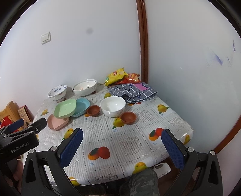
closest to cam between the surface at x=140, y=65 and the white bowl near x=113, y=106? The white bowl near x=113, y=106, by the look of it.
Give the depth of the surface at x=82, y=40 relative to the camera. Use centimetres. Around 54.7 centimetres.
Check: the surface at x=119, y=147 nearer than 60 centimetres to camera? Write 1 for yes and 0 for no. 1
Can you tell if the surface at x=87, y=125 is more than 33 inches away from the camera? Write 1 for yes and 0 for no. 0
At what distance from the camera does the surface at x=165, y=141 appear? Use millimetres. The depth is 97 millimetres.
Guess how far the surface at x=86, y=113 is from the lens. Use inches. Around 19.0 inches.
